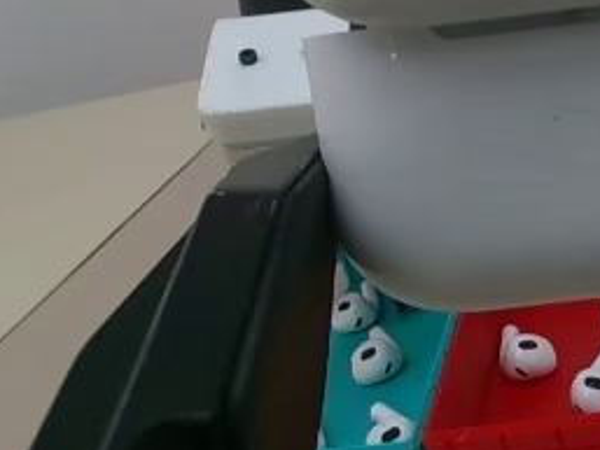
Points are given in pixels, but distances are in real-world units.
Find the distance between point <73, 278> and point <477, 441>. ~31.7 centimeters
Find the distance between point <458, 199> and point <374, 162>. ~0.9 centimeters
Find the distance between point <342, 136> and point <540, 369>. ~21.2 centimeters
